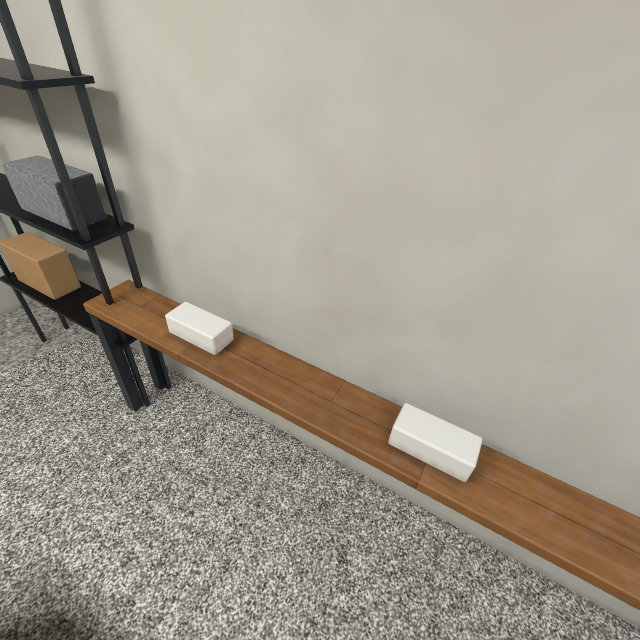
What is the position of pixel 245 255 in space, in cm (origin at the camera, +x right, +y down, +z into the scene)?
(-30.1, -26.0, 149.9)

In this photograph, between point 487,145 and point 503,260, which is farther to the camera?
point 503,260

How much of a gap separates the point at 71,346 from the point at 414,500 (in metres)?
2.36

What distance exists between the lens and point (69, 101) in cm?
153.6

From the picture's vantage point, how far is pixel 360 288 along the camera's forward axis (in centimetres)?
129.6

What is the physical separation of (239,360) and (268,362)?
0.12 meters

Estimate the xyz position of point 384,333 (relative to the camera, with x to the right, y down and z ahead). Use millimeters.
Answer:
(235, 49, 1350)

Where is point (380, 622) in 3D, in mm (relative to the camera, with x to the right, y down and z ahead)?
(239, 1194, 1466)

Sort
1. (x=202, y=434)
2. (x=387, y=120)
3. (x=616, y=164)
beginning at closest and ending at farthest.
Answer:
(x=616, y=164), (x=387, y=120), (x=202, y=434)

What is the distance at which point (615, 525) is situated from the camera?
1.07m

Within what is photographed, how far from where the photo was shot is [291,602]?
4.912 feet

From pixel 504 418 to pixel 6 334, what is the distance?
3083mm

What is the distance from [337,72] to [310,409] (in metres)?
1.03

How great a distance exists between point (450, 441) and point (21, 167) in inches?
75.87

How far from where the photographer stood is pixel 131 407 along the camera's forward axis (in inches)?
84.04

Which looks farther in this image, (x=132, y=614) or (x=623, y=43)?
(x=132, y=614)

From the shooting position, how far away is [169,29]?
1135 millimetres

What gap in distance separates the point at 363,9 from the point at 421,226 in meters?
0.53

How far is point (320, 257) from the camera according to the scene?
4.304 ft

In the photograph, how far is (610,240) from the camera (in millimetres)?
859

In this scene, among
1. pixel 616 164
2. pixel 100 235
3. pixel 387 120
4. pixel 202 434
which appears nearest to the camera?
pixel 616 164

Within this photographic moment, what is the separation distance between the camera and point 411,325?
127.1cm

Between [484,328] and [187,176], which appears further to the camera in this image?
[187,176]
